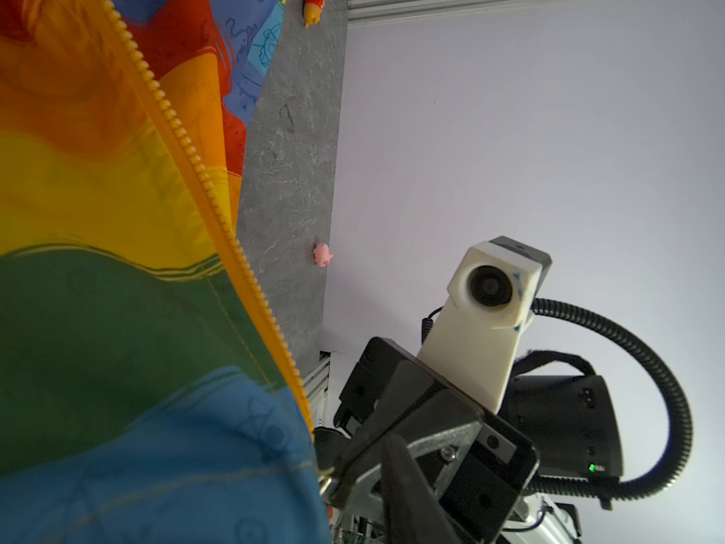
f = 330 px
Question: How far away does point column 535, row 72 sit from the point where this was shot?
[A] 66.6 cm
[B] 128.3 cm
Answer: [A] 66.6 cm

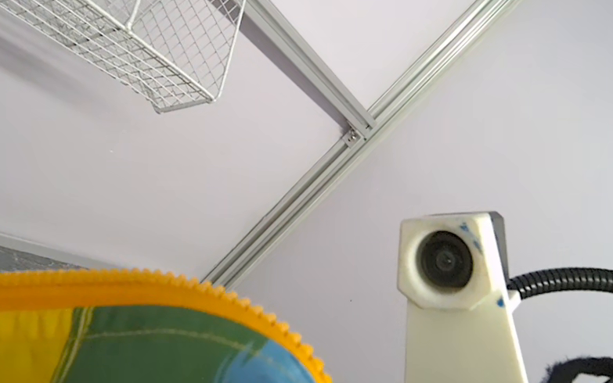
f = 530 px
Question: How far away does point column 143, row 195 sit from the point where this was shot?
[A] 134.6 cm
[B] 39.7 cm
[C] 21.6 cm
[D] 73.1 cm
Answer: [D] 73.1 cm

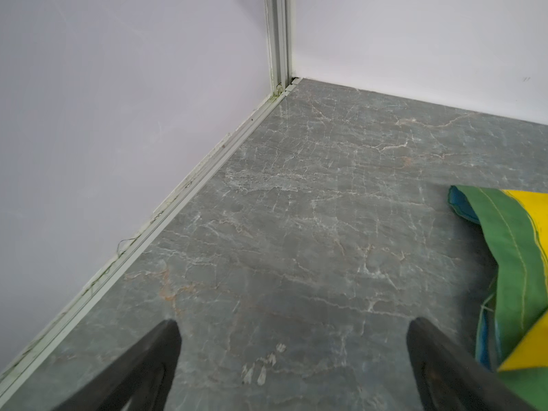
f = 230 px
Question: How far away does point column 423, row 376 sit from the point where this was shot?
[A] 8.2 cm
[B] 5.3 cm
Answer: [A] 8.2 cm

